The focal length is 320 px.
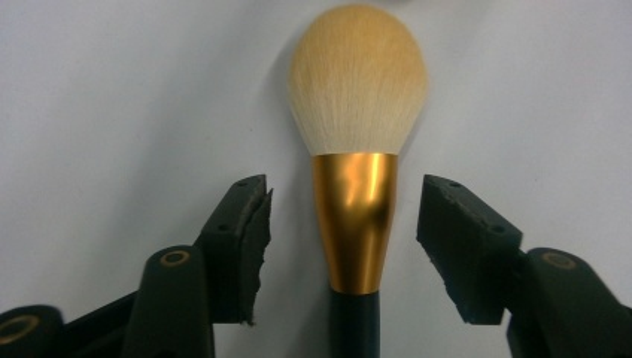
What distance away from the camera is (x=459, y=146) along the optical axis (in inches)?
5.12

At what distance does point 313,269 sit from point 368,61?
78 mm

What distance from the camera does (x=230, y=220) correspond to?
0.239ft

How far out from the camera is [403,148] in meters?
0.129

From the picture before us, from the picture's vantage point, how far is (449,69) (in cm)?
13.2

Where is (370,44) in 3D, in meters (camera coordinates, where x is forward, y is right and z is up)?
(0.098, 0.017, 0.041)

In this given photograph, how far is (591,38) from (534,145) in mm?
53

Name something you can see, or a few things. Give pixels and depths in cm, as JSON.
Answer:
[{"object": "makeup brush", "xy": [358, 217], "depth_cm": 10.5}]

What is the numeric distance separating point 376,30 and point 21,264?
15.4 centimetres

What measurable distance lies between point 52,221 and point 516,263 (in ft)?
0.504

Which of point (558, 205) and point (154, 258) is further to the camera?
point (558, 205)

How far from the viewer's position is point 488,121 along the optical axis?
0.431 ft

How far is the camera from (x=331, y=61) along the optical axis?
99 mm

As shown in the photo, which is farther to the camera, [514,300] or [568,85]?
[568,85]

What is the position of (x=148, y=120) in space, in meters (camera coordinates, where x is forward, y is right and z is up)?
(0.127, -0.066, 0.023)

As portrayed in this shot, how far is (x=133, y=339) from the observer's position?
0.047 meters

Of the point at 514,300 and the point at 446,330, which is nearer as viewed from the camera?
the point at 514,300

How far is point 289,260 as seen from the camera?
0.411 ft
